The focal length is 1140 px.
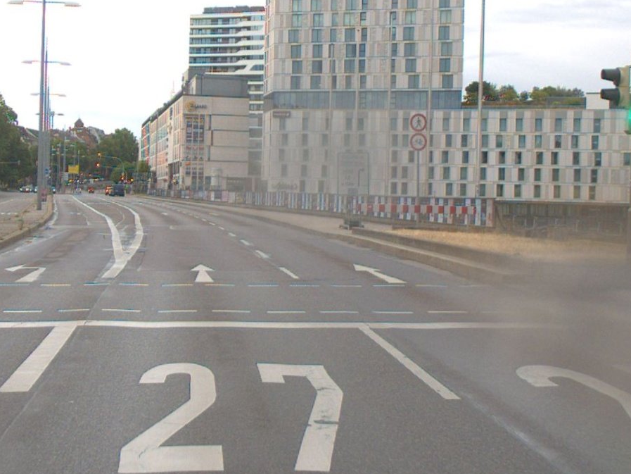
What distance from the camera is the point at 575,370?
33.3 feet

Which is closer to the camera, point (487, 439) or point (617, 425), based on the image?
point (487, 439)

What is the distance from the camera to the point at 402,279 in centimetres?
1973

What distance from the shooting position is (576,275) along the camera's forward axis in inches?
764

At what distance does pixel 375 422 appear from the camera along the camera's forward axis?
7667 mm

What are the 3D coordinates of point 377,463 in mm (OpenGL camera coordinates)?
(345, -1219, -6535)

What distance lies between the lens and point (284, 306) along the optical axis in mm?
15260

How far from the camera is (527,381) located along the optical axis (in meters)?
9.49

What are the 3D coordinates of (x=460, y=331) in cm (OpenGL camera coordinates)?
(160, -100, -1286)

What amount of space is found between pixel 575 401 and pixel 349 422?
6.39 ft

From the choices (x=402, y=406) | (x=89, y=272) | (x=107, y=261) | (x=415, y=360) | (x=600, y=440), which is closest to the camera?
(x=600, y=440)

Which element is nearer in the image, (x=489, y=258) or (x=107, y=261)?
(x=489, y=258)

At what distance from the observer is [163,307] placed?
15023mm

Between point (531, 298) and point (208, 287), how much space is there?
16.3 feet

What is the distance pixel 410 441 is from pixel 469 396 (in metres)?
1.67

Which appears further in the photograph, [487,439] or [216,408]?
[216,408]

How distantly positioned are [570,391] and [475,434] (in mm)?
2011

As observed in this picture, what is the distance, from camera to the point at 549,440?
7.21 m

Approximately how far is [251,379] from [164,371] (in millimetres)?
870

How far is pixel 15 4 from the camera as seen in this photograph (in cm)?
6918

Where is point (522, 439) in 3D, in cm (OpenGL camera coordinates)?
(128, -120, -726)

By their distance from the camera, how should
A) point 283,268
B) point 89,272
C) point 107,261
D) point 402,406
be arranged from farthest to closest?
point 107,261
point 283,268
point 89,272
point 402,406

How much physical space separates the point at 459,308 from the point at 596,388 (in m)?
5.98
